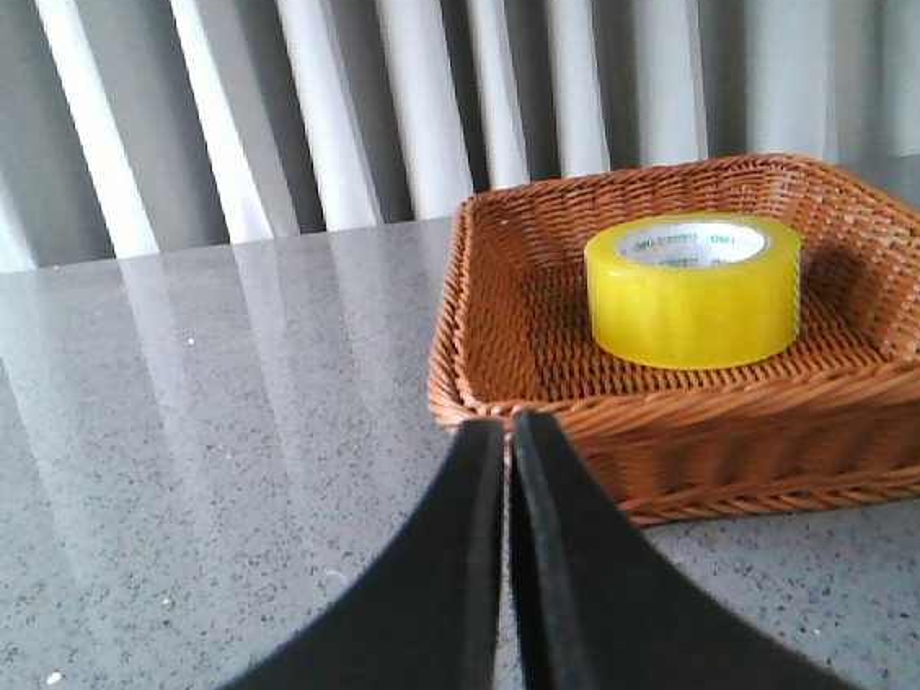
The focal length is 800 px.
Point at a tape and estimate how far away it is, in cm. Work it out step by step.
Position in the image: (690, 292)
Endpoints: (588, 290), (798, 290)
Size in the image = 798 - 588 = 210 px
Physical size ≈ 10.7 cm
Distance from the camera = focal length · physical size / size in the image = 800 · 10.7 / 210 = 40.8 cm
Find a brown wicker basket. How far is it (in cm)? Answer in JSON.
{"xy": [901, 392], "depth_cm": 26.2}
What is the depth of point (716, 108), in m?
0.78
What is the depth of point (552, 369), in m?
0.42
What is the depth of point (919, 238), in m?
0.39
